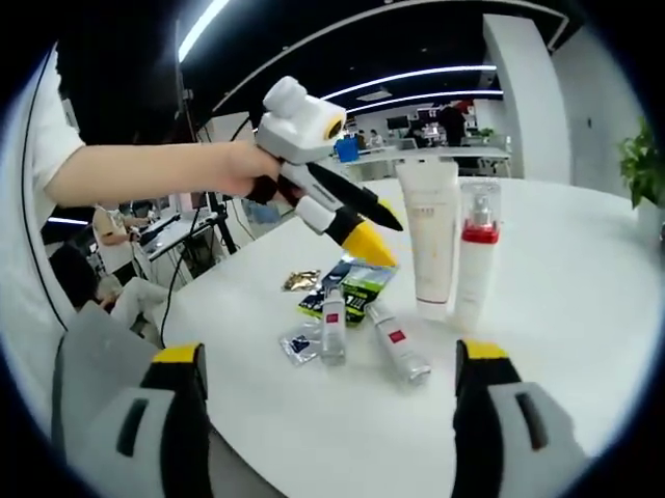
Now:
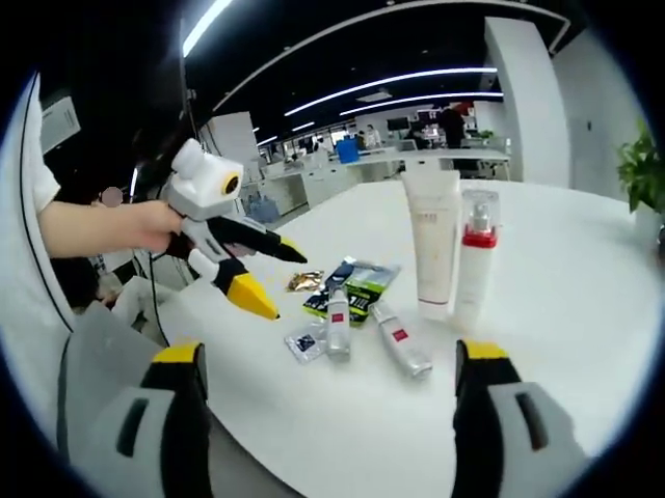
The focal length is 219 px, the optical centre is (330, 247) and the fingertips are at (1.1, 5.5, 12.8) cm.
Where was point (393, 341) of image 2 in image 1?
[390, 343]
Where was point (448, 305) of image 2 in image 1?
[447, 304]
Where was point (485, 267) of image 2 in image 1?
[486, 263]
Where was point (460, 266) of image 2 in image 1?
[460, 263]
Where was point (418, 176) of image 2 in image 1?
[414, 170]
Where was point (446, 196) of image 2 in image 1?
[443, 189]
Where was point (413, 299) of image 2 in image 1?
[411, 298]
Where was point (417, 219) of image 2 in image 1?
[413, 214]
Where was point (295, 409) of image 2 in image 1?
[288, 413]
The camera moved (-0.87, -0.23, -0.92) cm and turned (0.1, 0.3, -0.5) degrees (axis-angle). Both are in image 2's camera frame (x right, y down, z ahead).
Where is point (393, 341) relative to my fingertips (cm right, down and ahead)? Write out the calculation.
Match in image 1: (390, 343)
Lens distortion: small
With the camera's turn undone = (390, 343) rotated by (-0.1, -0.3, 0.5) degrees = (388, 344)
Shift in x = 388 - 393 = -5 px, too small to triangulate
Depth by eye ≈ 21.0 cm
Right of the camera ≈ 6.7 cm
Down from the camera ≈ 10.0 cm
From the fingertips = (right, down, depth) - fingertips = (6.7, 10.0, 21.0) - (1.1, 5.5, 12.8) = (5.6, 4.5, 8.2) cm
Between the fingers? no
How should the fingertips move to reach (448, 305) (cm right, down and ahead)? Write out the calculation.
Match in image 1: (447, 304)
Lens distortion: too large to triangulate
Depth by eye ≈ 24.0 cm
Right of the camera ≈ 14.9 cm
Down from the camera ≈ 7.3 cm
From the fingertips = (right, down, depth) - fingertips = (14.9, 7.3, 24.0) - (1.1, 5.5, 12.8) = (13.8, 1.8, 11.2) cm
Between the fingers? no
